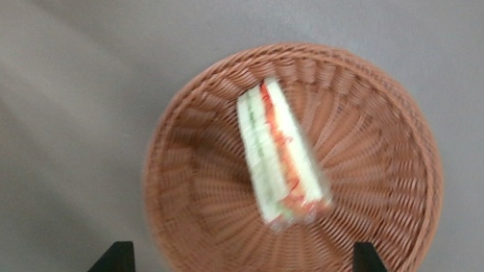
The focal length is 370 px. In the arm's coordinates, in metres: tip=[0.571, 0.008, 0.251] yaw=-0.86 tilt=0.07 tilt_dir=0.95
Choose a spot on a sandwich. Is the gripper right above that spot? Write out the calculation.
Sandwich: at (279, 154)
Going straight down, the gripper lands at: (261, 175)
Offset right in the image ≈ 0.015 m
Offset up in the image ≈ 0.016 m
Image right, in the arm's axes = (cos(yaw), sin(yaw)) = (cos(-0.86), sin(-0.86)) = (0.652, -0.758)
Image up, in the arm's axes = (-sin(yaw), cos(yaw)) = (0.758, 0.652)
Move = offset right × image right + offset up × image up = 0.015 × (0.652, -0.758) + 0.016 × (0.758, 0.652) = (0.022, -0.001) m
Target = tip + move = (0.571, 0.008) + (0.022, -0.001) = (0.593, 0.007) m
Distance to move = √(0.022² + (-0.001)²) = 0.022 m
Lined up (within 0.02 m)? 0.022 ≥ 0.02, so no
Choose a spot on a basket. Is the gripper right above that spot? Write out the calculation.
Basket: at (368, 182)
Going straight down, the gripper lands at: (261, 175)
Offset right in the image ≈ 0.110 m
Offset up in the image ≈ -0.030 m
Image right, in the arm's axes = (cos(yaw), sin(yaw)) = (cos(-0.86), sin(-0.86)) = (0.652, -0.758)
Image up, in the arm's axes = (-sin(yaw), cos(yaw)) = (0.758, 0.652)
Move = offset right × image right + offset up × image up = 0.110 × (0.652, -0.758) + (-0.030) × (0.758, 0.652) = (0.049, -0.103) m
Target = tip + move = (0.571, 0.008) + (0.049, -0.103) = (0.620, -0.095) m
Distance to move = √(0.049² + (-0.103)²) = 0.114 m
Lined up (within 0.02 m)? 0.114 ≥ 0.02, so no
